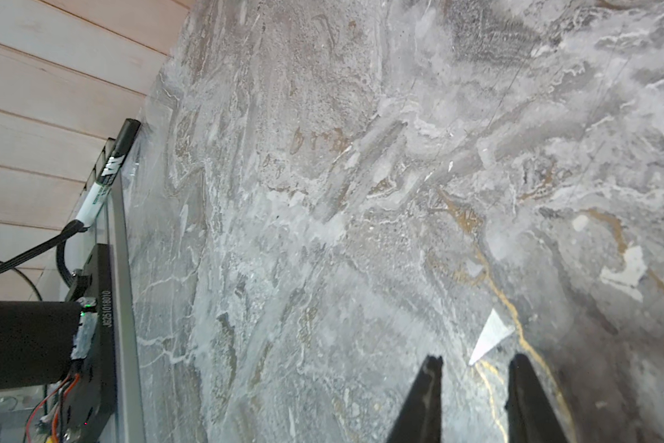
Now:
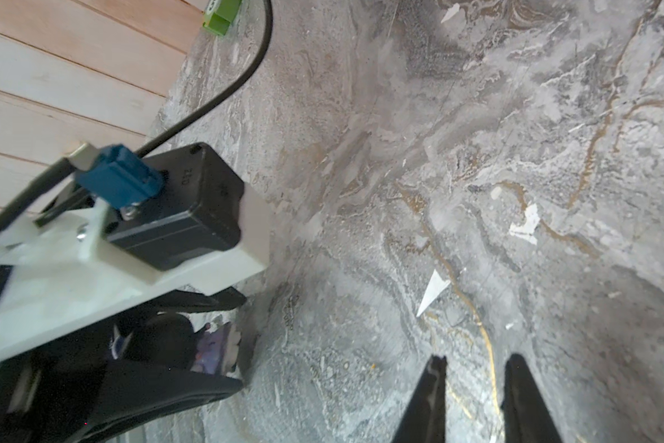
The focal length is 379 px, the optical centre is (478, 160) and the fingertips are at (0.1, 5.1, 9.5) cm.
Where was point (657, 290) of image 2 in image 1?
out of view
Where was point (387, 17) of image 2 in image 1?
out of view
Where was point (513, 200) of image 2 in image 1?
[606, 237]
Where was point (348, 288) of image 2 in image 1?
[378, 311]
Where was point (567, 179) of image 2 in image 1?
out of view
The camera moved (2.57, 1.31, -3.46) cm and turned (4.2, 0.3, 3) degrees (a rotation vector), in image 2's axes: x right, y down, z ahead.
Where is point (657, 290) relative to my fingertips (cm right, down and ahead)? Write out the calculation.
Match in image 1: out of view, so can't triangulate
Depth ≈ 11.0 cm
Right of the camera ≈ 5.2 cm
Down from the camera ≈ 3.5 cm
Offset = (right, down, depth) - fingertips = (5.2, 3.5, 11.0) - (0.1, 5.1, 9.5) = (5.1, -1.6, 1.5) cm
Between the fingers? no
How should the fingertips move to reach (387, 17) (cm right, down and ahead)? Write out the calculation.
Match in image 1: out of view, so can't triangulate
Depth ≈ 24.2 cm
Right of the camera ≈ -5.8 cm
Down from the camera ≈ -8.5 cm
Offset = (right, down, depth) - fingertips = (-5.8, -8.5, 24.2) - (0.1, 5.1, 9.5) = (-5.9, -13.6, 14.7) cm
Between the fingers? no
